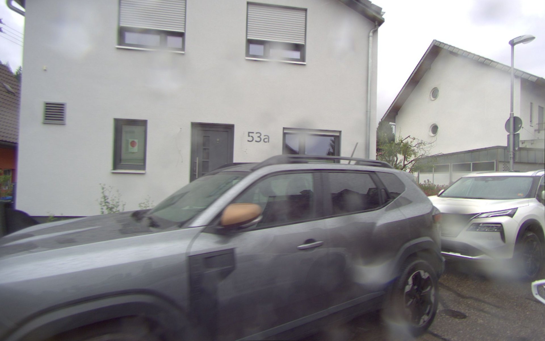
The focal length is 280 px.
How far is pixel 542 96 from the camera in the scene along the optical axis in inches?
776

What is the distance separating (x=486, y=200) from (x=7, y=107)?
2132 centimetres

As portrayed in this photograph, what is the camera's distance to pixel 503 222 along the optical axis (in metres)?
3.97

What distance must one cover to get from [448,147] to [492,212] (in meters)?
20.7

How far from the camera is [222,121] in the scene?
7.02 metres

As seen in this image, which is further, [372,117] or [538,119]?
[538,119]

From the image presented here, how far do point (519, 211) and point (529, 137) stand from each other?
19.9 metres

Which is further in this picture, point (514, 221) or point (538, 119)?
point (538, 119)

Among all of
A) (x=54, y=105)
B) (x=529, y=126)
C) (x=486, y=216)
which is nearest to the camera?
(x=486, y=216)

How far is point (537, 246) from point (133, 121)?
8.26m

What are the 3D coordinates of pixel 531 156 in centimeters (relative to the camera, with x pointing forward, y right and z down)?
(1618, 1486, -90)

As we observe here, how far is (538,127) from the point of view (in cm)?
1844

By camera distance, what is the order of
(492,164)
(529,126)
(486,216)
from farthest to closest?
(529,126) → (492,164) → (486,216)

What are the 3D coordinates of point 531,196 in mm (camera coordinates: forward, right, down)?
(4544, 4180, 379)

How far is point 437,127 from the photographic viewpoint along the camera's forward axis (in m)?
23.0

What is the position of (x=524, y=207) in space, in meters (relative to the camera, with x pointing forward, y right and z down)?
(4.32, 3.87, 0.52)

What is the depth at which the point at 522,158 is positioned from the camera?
52.9 ft

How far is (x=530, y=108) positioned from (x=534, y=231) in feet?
65.4

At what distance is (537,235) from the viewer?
4.35m

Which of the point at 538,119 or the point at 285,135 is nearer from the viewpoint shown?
the point at 285,135

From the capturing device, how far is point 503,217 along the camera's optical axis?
4021 millimetres

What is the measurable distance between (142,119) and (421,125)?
79.4 feet

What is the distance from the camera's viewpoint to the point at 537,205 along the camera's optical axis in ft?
14.7
